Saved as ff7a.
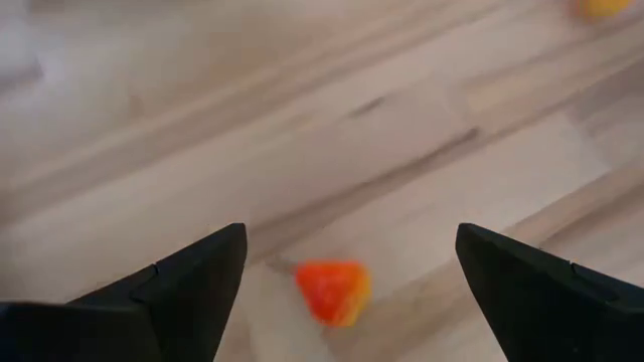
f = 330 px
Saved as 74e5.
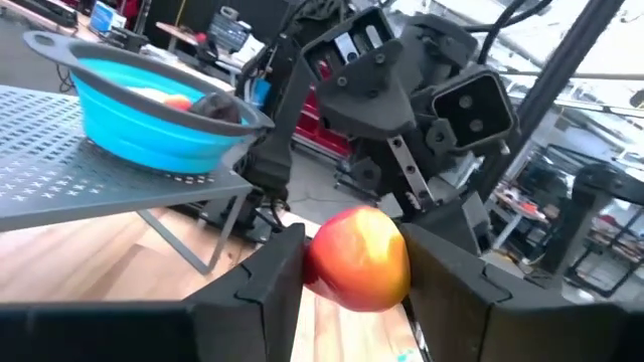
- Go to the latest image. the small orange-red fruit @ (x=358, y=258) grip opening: 2.8 centimetres
